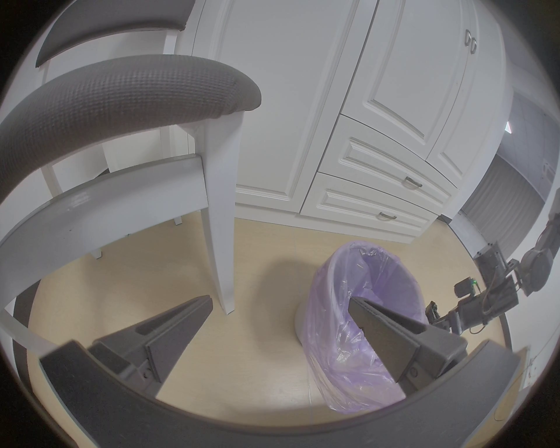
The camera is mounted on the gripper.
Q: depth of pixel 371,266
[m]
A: 0.314 m
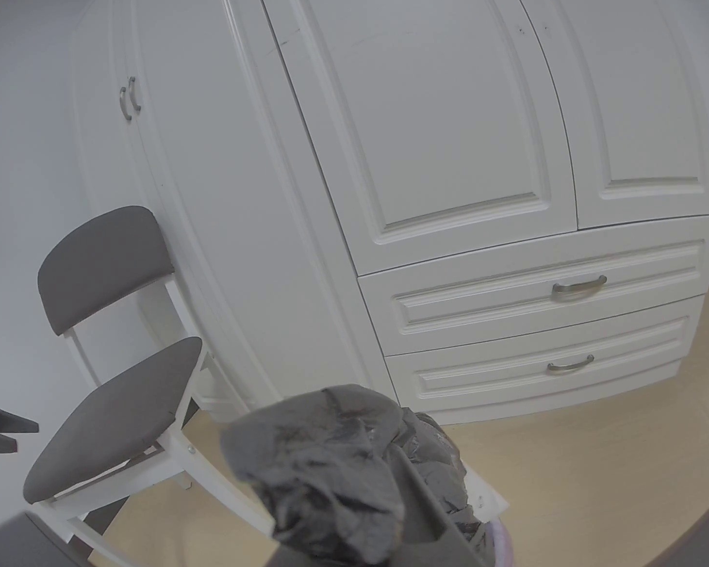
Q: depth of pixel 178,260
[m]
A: 0.562 m
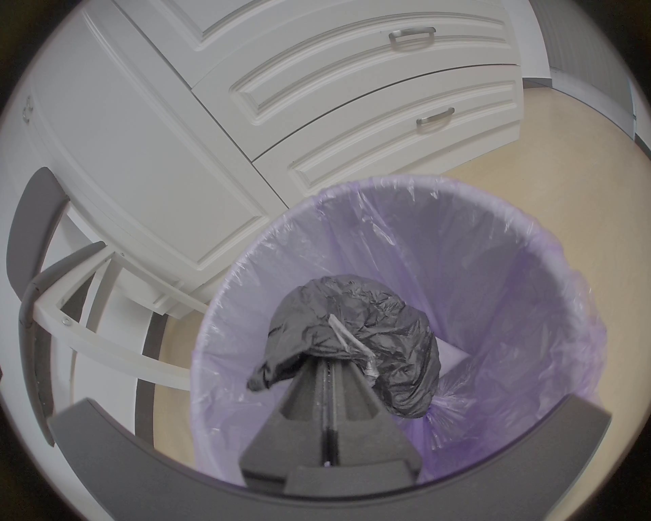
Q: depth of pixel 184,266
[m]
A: 0.452 m
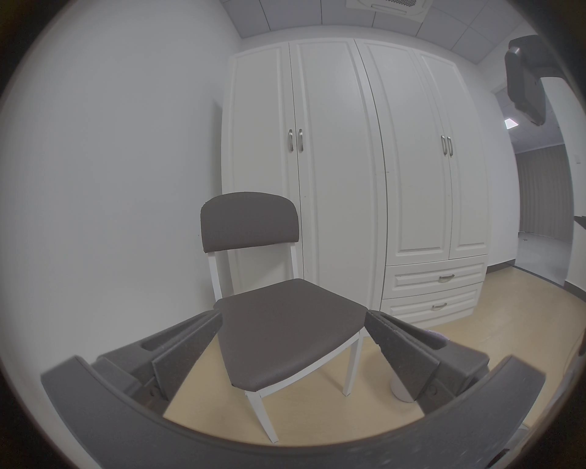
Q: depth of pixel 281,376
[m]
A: 0.227 m
